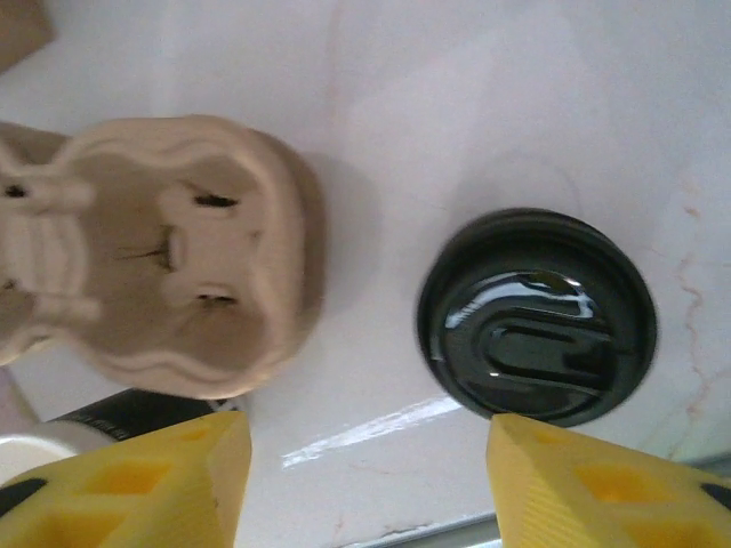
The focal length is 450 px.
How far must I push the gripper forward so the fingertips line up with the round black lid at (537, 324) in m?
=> 0.068 m
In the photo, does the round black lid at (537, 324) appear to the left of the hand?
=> no
